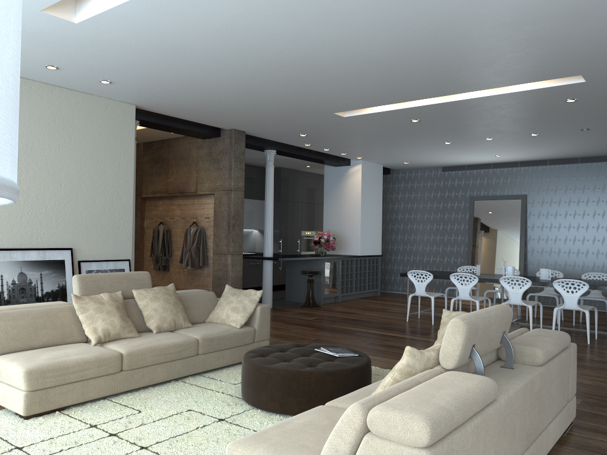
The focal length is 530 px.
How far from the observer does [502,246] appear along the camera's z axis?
36.5 feet

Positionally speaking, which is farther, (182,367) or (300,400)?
(182,367)

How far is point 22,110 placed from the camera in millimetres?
5721

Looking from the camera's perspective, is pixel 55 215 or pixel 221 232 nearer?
pixel 55 215

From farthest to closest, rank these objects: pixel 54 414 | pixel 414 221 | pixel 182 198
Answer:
pixel 414 221 → pixel 182 198 → pixel 54 414

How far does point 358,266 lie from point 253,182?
328 centimetres

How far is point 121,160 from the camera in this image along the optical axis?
6.68 m

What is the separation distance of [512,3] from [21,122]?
498 cm

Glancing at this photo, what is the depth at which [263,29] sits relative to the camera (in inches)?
168

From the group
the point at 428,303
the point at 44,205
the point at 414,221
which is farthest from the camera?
the point at 414,221

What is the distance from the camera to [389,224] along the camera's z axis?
42.4ft

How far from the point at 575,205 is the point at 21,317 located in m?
9.92

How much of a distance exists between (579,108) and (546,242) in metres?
4.76

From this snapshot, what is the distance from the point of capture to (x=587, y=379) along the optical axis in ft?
16.6

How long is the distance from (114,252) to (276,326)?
252 centimetres

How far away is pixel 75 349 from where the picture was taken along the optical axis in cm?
419

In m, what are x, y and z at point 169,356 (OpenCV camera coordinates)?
(-1.16, 1.13, 4.57)

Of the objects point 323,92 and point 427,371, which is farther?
point 323,92

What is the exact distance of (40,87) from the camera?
5.87 m

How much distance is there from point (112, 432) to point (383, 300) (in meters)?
8.23

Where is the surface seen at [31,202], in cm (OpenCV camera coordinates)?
(-300, -27, 579)

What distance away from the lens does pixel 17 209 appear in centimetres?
568

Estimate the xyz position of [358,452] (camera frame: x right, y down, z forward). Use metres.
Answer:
(0.21, 0.85, 1.99)
